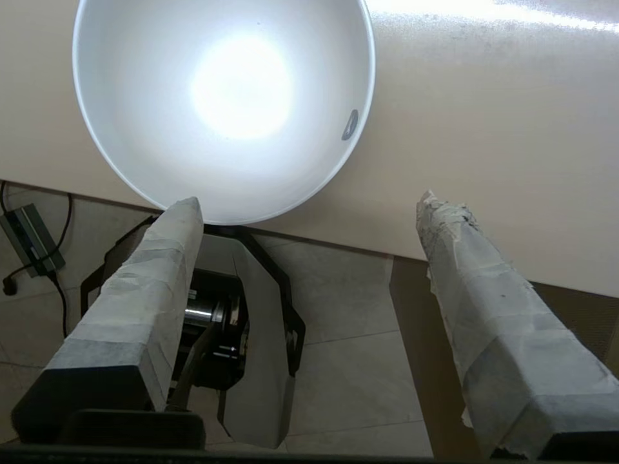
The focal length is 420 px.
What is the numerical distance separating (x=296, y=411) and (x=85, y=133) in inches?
52.34

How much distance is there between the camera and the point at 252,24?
7.22 inches

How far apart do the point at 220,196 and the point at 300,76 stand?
2.63 inches

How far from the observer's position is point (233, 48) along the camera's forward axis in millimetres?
189

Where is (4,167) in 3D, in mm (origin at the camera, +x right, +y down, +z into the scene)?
(-179, -38, 231)

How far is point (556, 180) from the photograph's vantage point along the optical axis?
0.22 m

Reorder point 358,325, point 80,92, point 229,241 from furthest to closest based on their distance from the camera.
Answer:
point 358,325 → point 229,241 → point 80,92

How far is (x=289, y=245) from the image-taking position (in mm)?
1205

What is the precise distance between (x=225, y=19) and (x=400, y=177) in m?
0.11

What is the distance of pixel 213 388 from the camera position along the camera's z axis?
1.22 metres

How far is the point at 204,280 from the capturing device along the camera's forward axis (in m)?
1.00

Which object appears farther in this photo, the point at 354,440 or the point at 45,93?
the point at 354,440

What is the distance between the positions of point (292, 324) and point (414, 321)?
0.32 metres

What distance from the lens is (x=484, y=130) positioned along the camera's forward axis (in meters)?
0.21

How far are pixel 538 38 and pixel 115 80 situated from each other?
19.0cm

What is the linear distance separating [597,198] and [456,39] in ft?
0.35

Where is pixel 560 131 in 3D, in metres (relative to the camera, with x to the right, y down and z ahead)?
(0.122, -0.049, 0.211)

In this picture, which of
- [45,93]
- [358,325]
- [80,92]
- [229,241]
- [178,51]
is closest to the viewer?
[80,92]

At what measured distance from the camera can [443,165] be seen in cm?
21.8

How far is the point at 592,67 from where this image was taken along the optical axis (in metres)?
0.20

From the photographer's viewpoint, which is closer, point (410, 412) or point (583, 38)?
point (583, 38)

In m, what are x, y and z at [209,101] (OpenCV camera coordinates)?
(-0.048, -0.062, 0.196)

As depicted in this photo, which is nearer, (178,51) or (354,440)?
(178,51)
